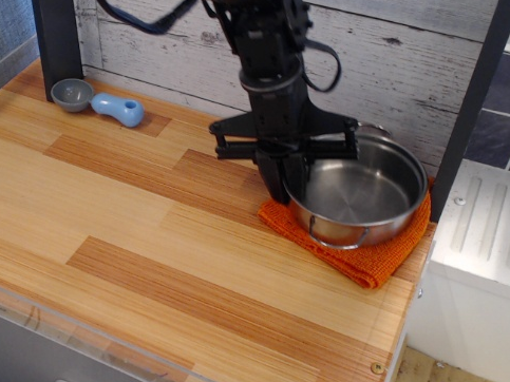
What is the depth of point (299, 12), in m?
0.383
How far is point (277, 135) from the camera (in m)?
0.435
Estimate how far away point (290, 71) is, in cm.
40.4
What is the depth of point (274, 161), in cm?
45.3
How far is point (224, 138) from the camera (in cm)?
46.5
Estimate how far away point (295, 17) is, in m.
0.375
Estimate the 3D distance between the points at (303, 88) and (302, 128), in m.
0.030
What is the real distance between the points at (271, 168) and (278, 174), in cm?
1.2
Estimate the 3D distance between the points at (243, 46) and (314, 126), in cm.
7.9
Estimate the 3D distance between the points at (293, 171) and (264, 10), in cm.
11.4
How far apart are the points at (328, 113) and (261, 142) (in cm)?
5.1
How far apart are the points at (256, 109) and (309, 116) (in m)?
0.042
